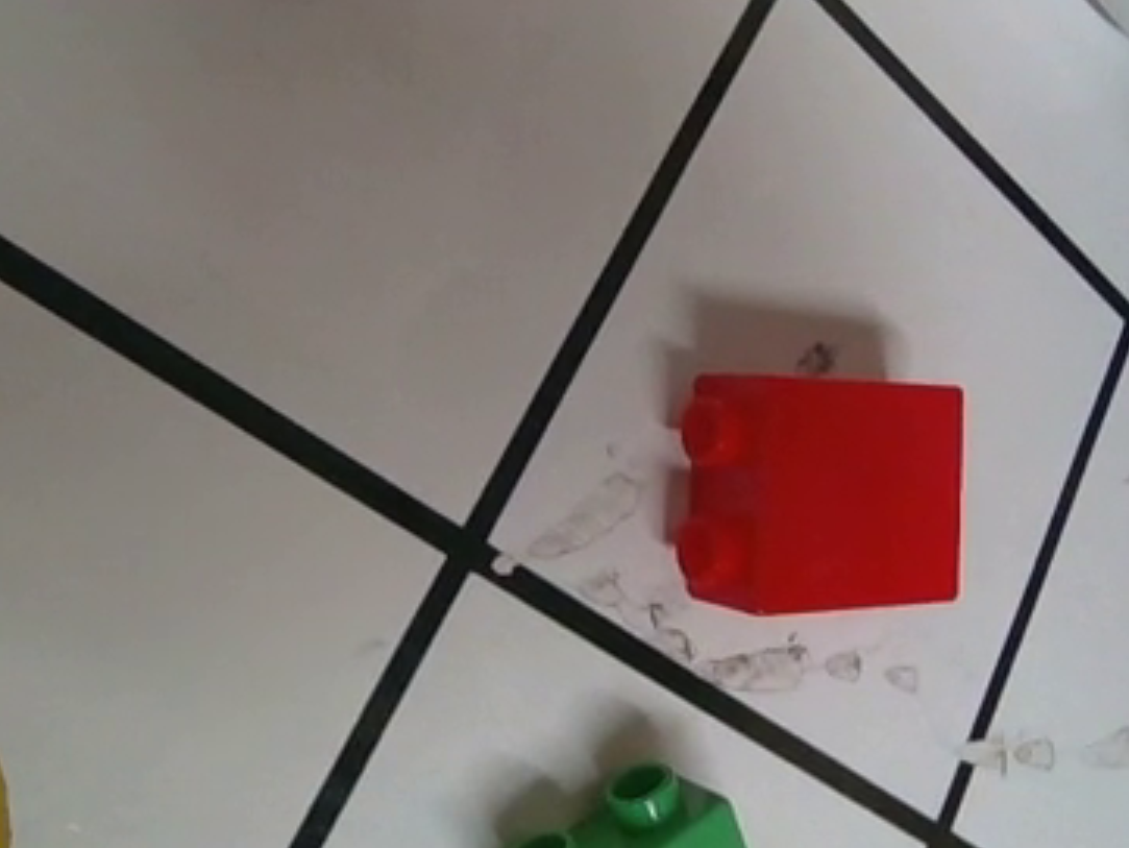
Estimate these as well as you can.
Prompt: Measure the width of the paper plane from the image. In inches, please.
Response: paper plane not found

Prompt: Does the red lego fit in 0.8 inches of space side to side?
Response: no

